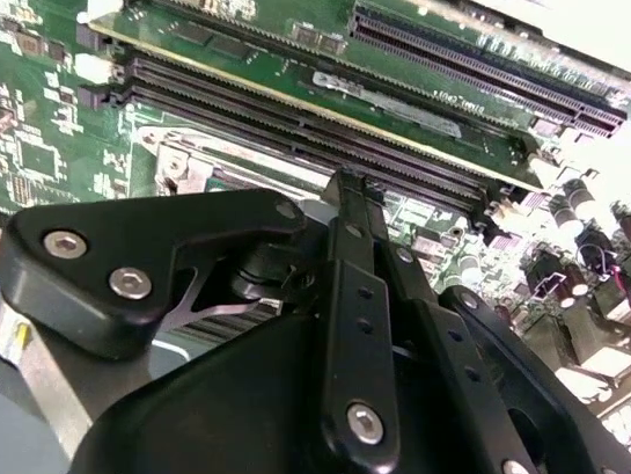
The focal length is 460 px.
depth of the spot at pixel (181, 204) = 3.7 inches
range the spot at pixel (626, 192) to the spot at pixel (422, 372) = 5.0 inches
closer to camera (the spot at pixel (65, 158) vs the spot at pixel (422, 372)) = The spot at pixel (422, 372)
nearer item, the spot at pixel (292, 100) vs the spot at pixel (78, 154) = The spot at pixel (292, 100)
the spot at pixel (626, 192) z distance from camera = 6.5 inches
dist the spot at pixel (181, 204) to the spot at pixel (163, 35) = 2.4 inches
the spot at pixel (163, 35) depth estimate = 4.9 inches
